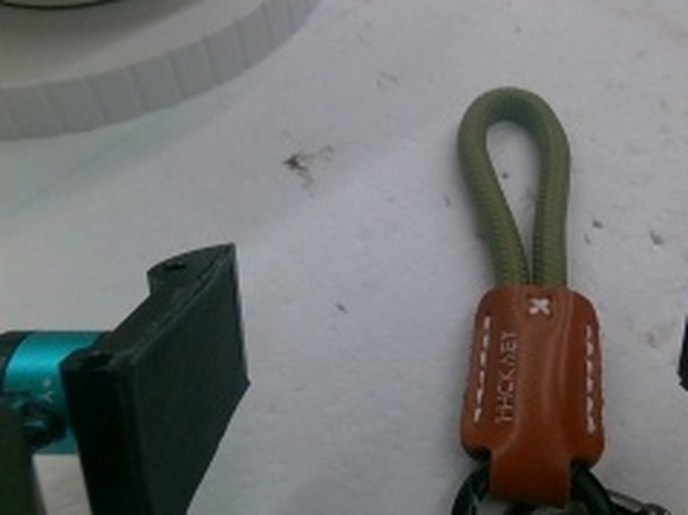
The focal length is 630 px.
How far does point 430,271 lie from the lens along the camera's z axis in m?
0.136

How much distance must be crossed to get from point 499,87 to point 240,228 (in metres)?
0.082

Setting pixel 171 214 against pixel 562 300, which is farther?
pixel 171 214

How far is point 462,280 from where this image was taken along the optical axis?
5.28 inches

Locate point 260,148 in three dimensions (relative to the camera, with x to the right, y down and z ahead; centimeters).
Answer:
(-2.0, -2.7, 16.1)

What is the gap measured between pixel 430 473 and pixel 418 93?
0.340ft

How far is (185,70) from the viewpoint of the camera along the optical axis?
0.169 metres

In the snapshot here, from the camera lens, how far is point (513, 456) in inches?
3.94

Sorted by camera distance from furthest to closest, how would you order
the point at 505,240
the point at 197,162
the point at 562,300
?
the point at 197,162 → the point at 505,240 → the point at 562,300

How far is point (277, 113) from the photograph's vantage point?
16.8cm

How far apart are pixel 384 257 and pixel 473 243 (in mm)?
21

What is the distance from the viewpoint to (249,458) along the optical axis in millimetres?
114

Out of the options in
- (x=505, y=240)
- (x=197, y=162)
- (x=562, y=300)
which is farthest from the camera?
(x=197, y=162)

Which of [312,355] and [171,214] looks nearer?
[312,355]

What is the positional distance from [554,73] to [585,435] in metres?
0.113

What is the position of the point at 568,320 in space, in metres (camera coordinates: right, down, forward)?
(0.042, 0.012, 0.112)

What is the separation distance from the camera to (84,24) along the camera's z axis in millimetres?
173

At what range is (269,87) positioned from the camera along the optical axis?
0.572 ft

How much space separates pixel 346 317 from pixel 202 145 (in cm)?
6.3

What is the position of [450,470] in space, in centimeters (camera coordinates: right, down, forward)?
(1.9, 3.8, 11.0)

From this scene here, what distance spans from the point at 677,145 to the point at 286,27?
11.4 cm

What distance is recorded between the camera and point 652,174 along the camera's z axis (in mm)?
150

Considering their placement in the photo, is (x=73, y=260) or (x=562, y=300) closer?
(x=562, y=300)
